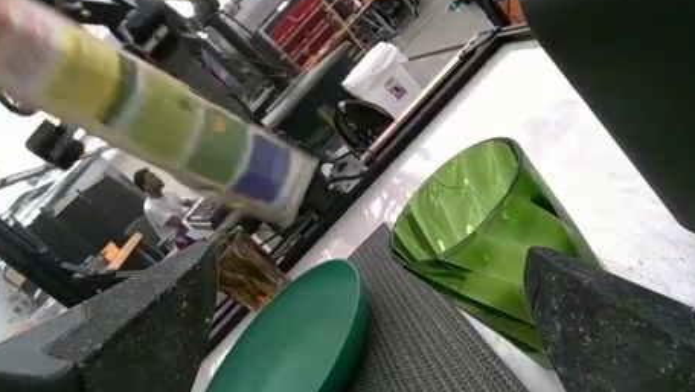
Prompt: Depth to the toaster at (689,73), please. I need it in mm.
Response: It's about 176 millimetres away.

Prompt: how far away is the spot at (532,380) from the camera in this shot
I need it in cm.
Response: Roughly 30.7 centimetres.

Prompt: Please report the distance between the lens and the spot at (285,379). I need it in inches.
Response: 20.5 inches.

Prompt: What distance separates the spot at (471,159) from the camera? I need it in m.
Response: 0.304 metres.

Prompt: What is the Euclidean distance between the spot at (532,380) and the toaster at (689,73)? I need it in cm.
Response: My estimate is 20.3 centimetres.

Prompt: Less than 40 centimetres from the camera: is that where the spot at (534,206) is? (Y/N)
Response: Y

